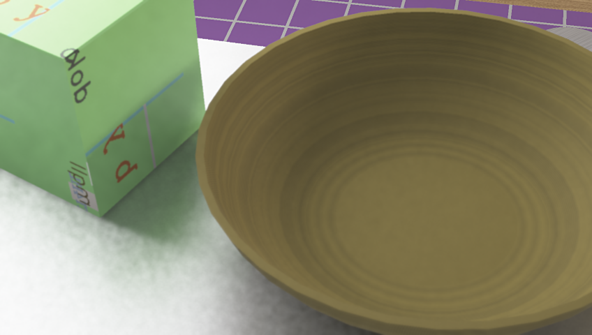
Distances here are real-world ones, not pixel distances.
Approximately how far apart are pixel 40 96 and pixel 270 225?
9.6 centimetres

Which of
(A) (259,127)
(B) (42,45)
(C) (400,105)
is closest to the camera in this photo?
(B) (42,45)

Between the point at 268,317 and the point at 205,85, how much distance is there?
0.140 meters

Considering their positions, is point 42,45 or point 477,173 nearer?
point 42,45

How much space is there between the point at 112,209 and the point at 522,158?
0.167m

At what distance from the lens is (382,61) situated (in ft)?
1.330

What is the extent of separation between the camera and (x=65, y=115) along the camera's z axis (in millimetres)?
344

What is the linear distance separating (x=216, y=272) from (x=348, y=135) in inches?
3.37

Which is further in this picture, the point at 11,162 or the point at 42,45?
the point at 11,162

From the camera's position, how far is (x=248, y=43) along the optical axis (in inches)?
38.54

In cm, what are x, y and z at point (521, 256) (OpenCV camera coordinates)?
(8.4, 3.3, 35.0)

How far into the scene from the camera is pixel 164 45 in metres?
0.370

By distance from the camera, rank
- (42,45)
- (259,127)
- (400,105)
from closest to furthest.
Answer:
(42,45) → (259,127) → (400,105)

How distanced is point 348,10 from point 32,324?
2.410 ft

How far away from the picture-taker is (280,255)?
33.8cm

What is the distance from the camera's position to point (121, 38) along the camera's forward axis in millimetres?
346

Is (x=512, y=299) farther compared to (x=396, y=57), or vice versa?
(x=396, y=57)

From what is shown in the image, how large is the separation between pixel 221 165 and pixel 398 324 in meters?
0.102

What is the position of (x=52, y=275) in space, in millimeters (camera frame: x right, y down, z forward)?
(-91, 40, 355)

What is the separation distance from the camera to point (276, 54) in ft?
1.264

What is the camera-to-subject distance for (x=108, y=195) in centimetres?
37.5

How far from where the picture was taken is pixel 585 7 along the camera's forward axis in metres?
2.403

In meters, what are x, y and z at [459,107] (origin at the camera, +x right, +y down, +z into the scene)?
(0.069, -0.025, 0.402)
